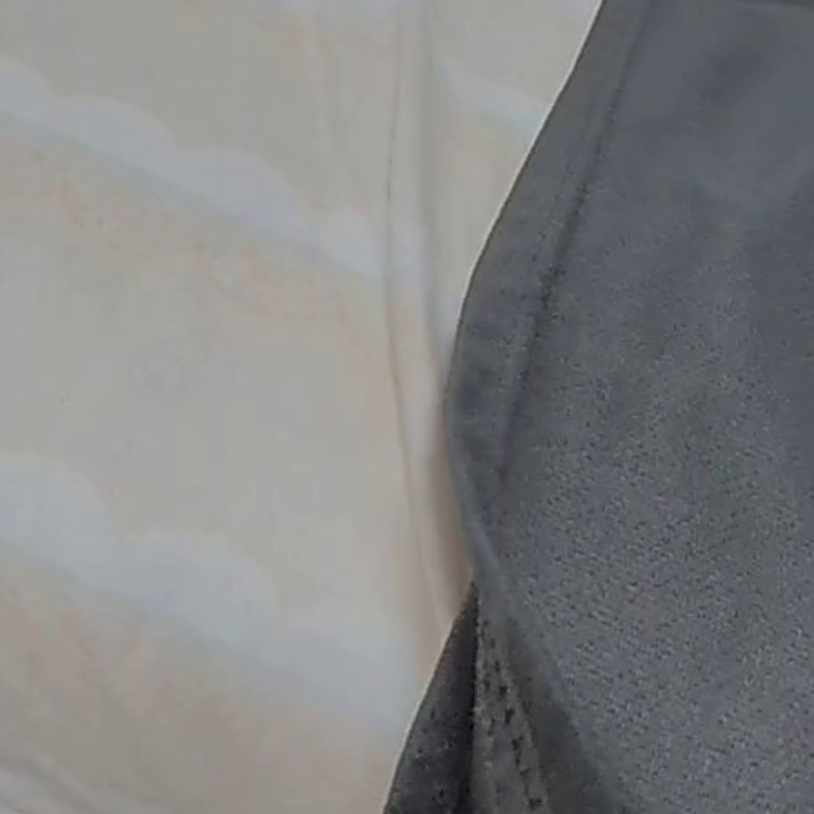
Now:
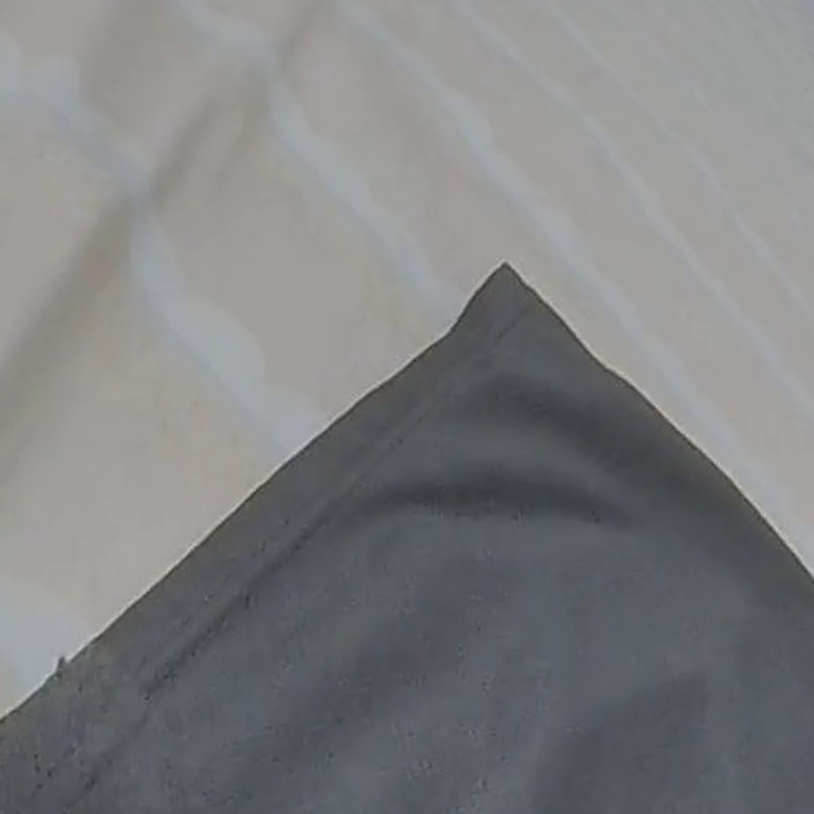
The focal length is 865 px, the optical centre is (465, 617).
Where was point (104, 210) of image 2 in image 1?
out of view
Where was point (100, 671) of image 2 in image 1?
[562, 114]
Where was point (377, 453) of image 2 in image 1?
out of view
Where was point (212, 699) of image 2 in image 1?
[638, 118]
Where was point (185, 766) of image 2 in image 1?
[648, 149]
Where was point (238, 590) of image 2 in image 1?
[612, 67]
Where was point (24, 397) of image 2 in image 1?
out of view
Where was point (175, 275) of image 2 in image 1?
out of view
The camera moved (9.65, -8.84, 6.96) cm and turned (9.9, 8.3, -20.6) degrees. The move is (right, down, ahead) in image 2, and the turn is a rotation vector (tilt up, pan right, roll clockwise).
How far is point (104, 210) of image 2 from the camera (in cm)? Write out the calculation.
Same point in image 1: out of view, so can't triangulate
Estimated depth ≈ 18.0 cm
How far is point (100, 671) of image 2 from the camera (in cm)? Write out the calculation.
Same point in image 1: (562, 114)
Lens distortion: too large to triangulate
Estimated depth ≈ 14.9 cm
